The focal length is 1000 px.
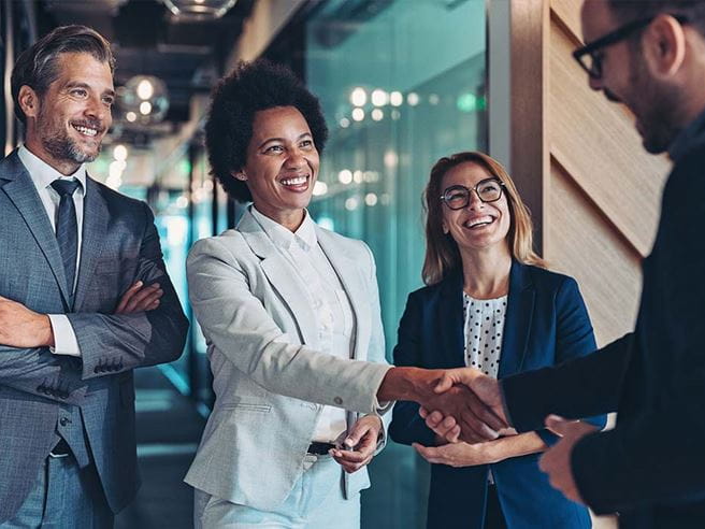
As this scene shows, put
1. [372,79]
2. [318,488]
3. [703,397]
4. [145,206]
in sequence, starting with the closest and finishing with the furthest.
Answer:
[703,397]
[318,488]
[145,206]
[372,79]

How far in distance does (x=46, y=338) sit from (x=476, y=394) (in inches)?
42.7

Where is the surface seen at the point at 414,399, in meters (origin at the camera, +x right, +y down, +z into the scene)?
(0.14, 0.31, 2.30)

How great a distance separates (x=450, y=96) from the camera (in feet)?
14.5

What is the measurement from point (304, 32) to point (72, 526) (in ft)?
16.0

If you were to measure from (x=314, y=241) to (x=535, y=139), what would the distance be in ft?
3.25

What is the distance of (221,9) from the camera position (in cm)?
629

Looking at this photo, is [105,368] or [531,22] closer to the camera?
[105,368]

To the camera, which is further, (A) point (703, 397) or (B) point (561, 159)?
(B) point (561, 159)

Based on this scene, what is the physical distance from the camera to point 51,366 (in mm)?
2541

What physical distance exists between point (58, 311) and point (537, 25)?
5.86ft

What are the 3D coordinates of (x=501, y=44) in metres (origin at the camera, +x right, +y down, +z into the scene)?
(0.53, -0.78, 3.54)

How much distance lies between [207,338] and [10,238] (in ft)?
1.88

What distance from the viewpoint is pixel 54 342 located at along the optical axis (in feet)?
8.24

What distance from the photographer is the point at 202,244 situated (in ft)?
8.63

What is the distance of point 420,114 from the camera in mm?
4796

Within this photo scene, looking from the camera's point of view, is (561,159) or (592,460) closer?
(592,460)

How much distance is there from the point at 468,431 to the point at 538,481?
393mm

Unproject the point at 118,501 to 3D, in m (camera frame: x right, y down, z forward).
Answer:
(-0.63, 0.64, 2.70)

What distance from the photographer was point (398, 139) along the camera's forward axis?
5.07 metres

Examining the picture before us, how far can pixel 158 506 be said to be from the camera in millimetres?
6691

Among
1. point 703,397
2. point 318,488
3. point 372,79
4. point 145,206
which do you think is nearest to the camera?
point 703,397

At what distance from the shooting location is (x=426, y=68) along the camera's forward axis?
4742 mm
